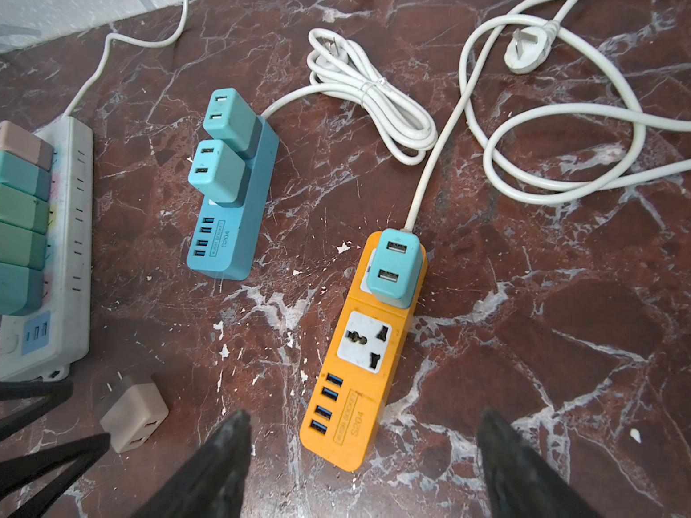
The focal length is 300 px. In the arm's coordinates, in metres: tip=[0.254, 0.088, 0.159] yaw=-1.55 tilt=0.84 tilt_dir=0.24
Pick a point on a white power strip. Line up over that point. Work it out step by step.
White power strip: pixel (44, 341)
Spot straight below the gripper: (410, 393)
Gap right in the picture ≈ -0.353 m
Gap up in the picture ≈ 0.040 m
Picture right, in the arm's axes = (cos(yaw), sin(yaw)) = (cos(-1.55), sin(-1.55)) = (0.021, -1.000)
Picture up, in the arm's axes = (-sin(yaw), cos(yaw)) = (1.000, 0.021)
Move = gap right × picture right + gap up × picture up = -0.353 × (0.021, -1.000) + 0.040 × (1.000, 0.021) = (0.033, 0.354) m
Goal = tip + move = (0.254, 0.088) + (0.033, 0.354) = (0.287, 0.442) m
Distance to move = √(0.033² + 0.354²) = 0.356 m
Lined up to begin with (within 0.02 m)? 0.356 ≥ 0.02, so no
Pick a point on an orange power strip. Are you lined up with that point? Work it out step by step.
Orange power strip: pixel (361, 359)
Spot straight below the gripper: (410, 393)
Gap right in the picture ≈ -0.032 m
Gap up in the picture ≈ 0.024 m
Picture right, in the arm's axes = (cos(yaw), sin(yaw)) = (cos(-1.55), sin(-1.55)) = (0.021, -1.000)
Picture up, in the arm's axes = (-sin(yaw), cos(yaw)) = (1.000, 0.021)
Move = gap right × picture right + gap up × picture up = -0.032 × (0.021, -1.000) + 0.024 × (1.000, 0.021) = (0.023, 0.033) m
Goal = tip + move = (0.254, 0.088) + (0.023, 0.033) = (0.277, 0.121) m
Distance to move = √(0.023² + 0.033²) = 0.040 m
Lined up (within 0.02 m)? 0.040 ≥ 0.02, so no
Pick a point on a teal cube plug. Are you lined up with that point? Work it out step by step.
Teal cube plug: pixel (219, 176)
Spot straight below the gripper: (410, 393)
Gap right in the picture ≈ -0.144 m
Gap up in the picture ≈ 0.158 m
Picture right, in the arm's axes = (cos(yaw), sin(yaw)) = (cos(-1.55), sin(-1.55)) = (0.021, -1.000)
Picture up, in the arm's axes = (-sin(yaw), cos(yaw)) = (1.000, 0.021)
Move = gap right × picture right + gap up × picture up = -0.144 × (0.021, -1.000) + 0.158 × (1.000, 0.021) = (0.155, 0.147) m
Goal = tip + move = (0.254, 0.088) + (0.155, 0.147) = (0.409, 0.235) m
Distance to move = √(0.155² + 0.147²) = 0.214 m
Lined up (within 0.02 m)? 0.214 ≥ 0.02, so no
